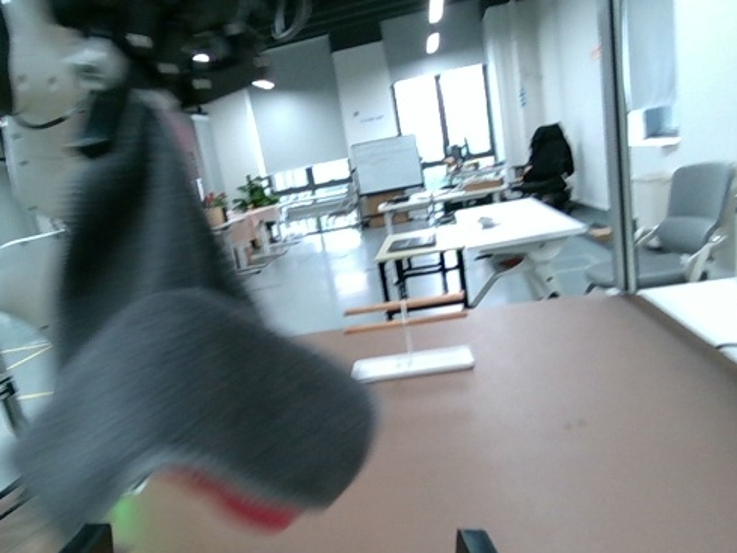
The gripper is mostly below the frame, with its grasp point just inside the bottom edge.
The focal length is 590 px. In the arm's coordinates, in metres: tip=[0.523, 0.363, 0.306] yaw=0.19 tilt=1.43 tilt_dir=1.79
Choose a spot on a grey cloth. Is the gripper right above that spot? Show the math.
Grey cloth: at (175, 378)
Spot straight below the gripper: below the picture
Gap right in the picture ≈ -0.035 m
Gap up in the picture ≈ 0.047 m
Picture right, in the arm's axes = (cos(yaw), sin(yaw)) = (cos(0.19), sin(0.19)) = (0.982, 0.189)
Picture up, in the arm's axes = (-sin(yaw), cos(yaw)) = (-0.189, 0.982)
Move = gap right × picture right + gap up × picture up = -0.035 × (0.982, 0.189) + 0.047 × (-0.189, 0.982) = (-0.043, 0.040) m
New position = tip + move = (0.523, 0.363) + (-0.043, 0.040) = (0.480, 0.403) m
Length of the move = √((-0.043)² + 0.040²) = 0.059 m
Lined up (within 0.02 m)? 0.059 ≥ 0.02, so no
